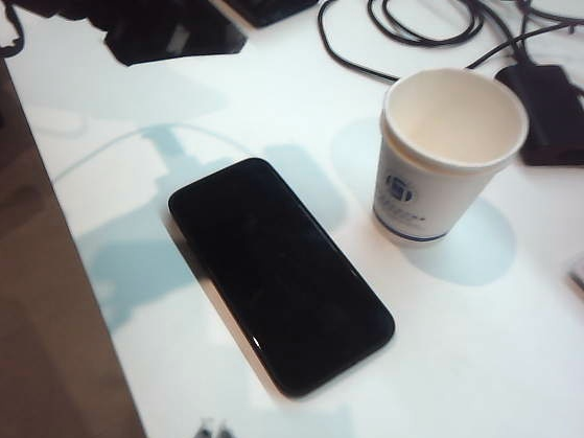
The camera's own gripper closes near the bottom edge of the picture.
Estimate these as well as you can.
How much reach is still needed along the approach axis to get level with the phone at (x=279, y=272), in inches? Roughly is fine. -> 7 inches.
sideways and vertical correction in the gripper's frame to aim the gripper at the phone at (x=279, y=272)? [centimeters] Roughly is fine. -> Right 2 centimeters, then down 9 centimeters.
